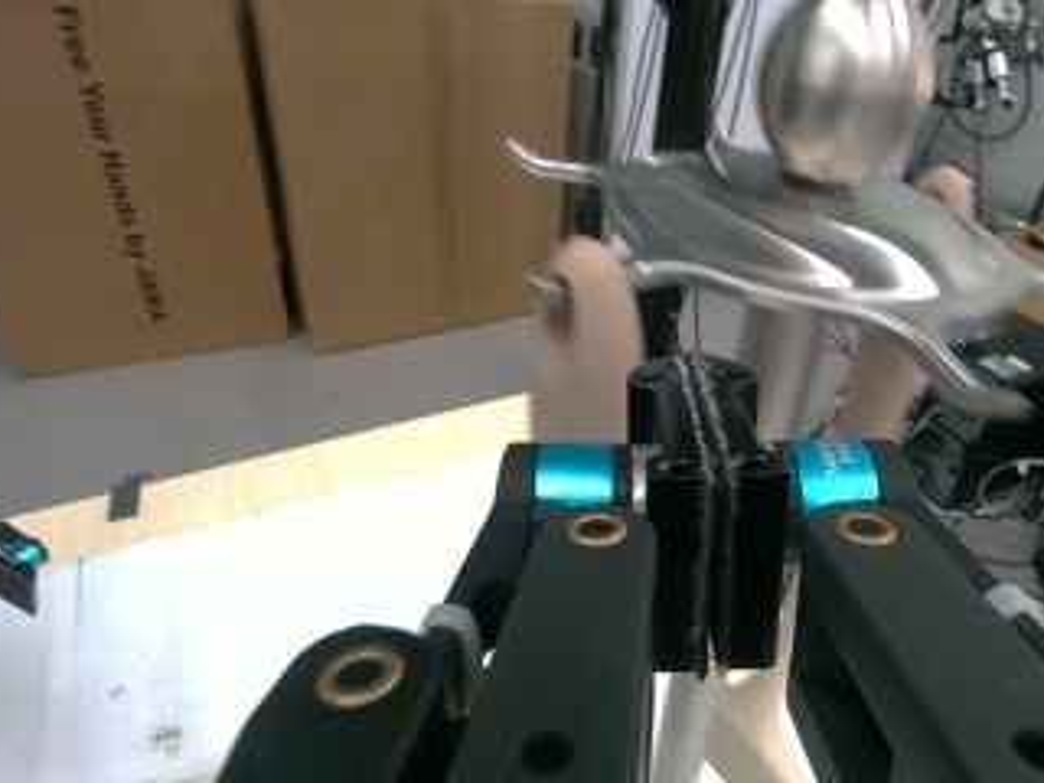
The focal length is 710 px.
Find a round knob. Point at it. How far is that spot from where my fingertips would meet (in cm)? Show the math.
Where the fingertips would meet: at (670, 431), depth ≈ 11.2 cm
Round knob: at (833, 66), depth ≈ 12.5 cm
Forward = object depth - fingertip depth = 12.5 - 11.2 = 1.3 cm
Right of the fingertips ≈ 3.0 cm
Down from the fingertips ≈ -6.4 cm
Total distance = √(forward² + right² + down²) = √(1.3² + 3.0² + (-6.4)²) = 7.2 cm
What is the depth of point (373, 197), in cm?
176.8
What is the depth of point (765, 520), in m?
0.083
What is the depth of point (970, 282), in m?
0.123
